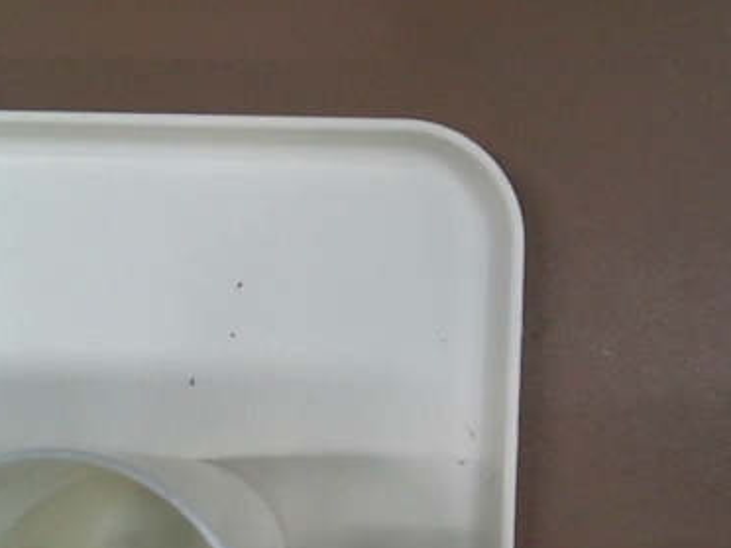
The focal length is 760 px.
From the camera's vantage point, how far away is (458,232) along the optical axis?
8.44 inches

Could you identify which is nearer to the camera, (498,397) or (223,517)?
(223,517)

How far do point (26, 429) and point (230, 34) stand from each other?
0.13m

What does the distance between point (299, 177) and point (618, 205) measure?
0.09 meters

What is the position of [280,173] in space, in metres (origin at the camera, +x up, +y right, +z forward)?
(0.029, -0.025, 0.221)

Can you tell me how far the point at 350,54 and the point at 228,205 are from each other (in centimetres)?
5.8

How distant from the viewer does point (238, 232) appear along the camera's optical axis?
0.721ft

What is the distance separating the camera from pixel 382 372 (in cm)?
21.1

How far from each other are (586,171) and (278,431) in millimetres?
114

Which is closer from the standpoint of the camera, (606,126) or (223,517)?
(223,517)

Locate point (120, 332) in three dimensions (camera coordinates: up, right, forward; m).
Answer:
(-0.017, -0.070, 0.219)

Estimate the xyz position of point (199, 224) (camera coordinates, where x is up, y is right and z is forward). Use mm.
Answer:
(14, -48, 221)

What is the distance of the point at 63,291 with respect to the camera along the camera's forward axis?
222mm

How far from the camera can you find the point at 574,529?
0.20m

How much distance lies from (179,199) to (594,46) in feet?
0.42

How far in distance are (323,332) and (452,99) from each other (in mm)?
78

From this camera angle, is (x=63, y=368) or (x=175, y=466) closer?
(x=175, y=466)

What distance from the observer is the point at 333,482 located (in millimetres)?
208

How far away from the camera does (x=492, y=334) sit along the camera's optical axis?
209mm

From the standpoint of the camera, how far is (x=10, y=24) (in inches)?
9.34

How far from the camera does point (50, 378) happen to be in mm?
219

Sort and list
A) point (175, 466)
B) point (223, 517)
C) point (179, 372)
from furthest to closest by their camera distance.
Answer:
point (179, 372), point (175, 466), point (223, 517)

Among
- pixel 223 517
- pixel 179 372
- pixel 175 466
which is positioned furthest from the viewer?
pixel 179 372
